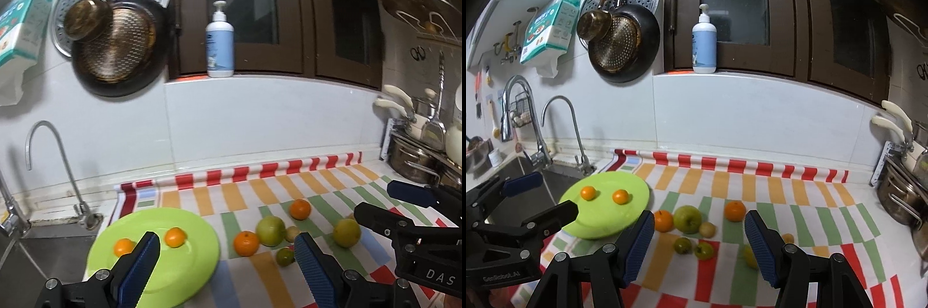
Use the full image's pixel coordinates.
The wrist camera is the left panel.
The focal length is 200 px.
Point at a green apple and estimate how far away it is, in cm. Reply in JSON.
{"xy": [270, 235], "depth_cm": 28.8}
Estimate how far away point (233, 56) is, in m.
0.383
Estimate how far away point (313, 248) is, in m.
0.092
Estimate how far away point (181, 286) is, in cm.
23.4
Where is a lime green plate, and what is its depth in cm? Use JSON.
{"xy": [181, 273], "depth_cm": 26.1}
